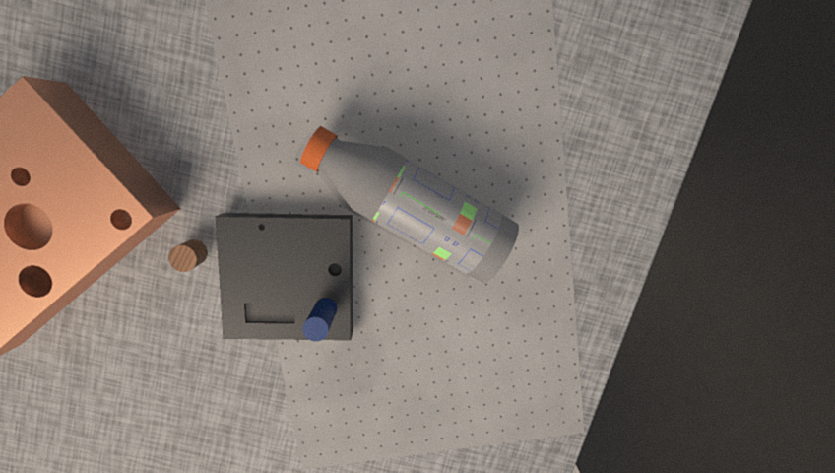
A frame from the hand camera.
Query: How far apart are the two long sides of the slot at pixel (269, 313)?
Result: about 0.7 inches
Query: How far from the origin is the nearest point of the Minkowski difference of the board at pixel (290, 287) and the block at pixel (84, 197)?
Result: about 1.3 inches
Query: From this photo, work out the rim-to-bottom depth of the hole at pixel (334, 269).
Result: about 0.4 inches
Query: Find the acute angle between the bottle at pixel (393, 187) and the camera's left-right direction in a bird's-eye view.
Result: about 30 deg
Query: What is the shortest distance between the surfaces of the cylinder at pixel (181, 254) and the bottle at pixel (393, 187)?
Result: about 4.2 inches
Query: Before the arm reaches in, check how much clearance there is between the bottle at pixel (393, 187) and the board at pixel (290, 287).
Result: about 0.4 inches
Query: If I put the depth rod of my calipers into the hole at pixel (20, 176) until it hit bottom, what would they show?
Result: about 0.5 inches
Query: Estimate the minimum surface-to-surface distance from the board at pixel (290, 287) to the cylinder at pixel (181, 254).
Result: about 0.6 inches
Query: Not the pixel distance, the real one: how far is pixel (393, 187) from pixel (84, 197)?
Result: about 8.4 inches
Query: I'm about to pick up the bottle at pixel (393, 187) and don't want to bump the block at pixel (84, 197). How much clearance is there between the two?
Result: about 4.2 inches
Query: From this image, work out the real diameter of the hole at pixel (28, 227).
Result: about 1.3 inches
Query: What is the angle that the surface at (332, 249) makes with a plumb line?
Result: about 90 deg
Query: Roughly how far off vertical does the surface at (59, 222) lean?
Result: about 90 deg
